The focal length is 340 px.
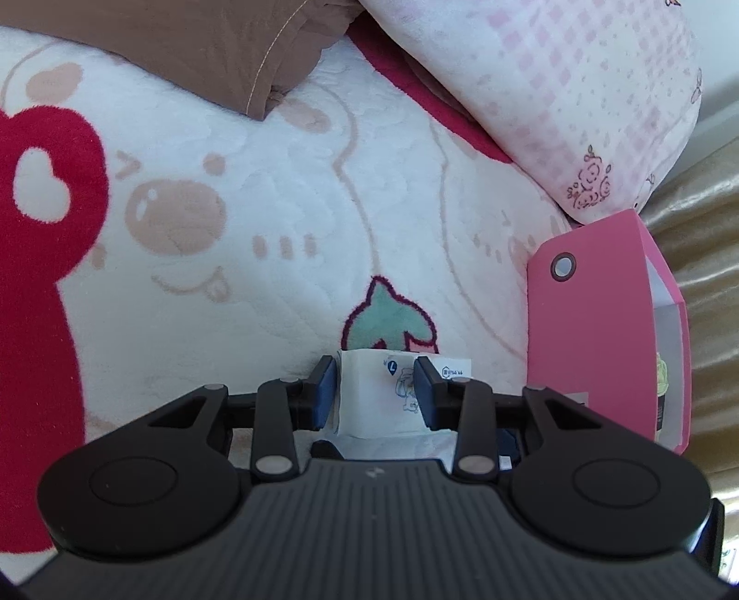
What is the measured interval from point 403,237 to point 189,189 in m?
0.123

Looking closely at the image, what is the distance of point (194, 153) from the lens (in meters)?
0.145

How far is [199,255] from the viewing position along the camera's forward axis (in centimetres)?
13.8

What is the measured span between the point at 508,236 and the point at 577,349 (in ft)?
0.363

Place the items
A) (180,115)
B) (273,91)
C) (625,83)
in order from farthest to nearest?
1. (625,83)
2. (273,91)
3. (180,115)

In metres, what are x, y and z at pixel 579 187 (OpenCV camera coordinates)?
(0.234, -0.110, 0.329)

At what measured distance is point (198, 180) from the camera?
14.4 cm

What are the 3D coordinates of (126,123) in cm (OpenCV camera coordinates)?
(-12.1, -8.0, 12.4)

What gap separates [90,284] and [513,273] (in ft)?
0.926

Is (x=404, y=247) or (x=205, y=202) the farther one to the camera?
(x=404, y=247)

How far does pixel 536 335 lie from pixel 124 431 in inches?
10.89

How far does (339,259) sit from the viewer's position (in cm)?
17.8

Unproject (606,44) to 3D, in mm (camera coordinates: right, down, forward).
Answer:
(221, -227, 207)

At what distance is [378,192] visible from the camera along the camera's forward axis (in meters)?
0.202

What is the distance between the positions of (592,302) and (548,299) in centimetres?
4.3

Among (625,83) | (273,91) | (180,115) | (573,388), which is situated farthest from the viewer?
(625,83)

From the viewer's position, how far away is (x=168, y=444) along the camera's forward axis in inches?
2.38

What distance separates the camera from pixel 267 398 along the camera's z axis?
0.088 m

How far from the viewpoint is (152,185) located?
130 millimetres

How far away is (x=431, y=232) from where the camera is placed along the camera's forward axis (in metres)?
0.219

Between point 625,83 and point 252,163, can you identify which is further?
point 625,83

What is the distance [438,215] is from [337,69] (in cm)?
12.8

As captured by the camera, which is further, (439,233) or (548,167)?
(548,167)
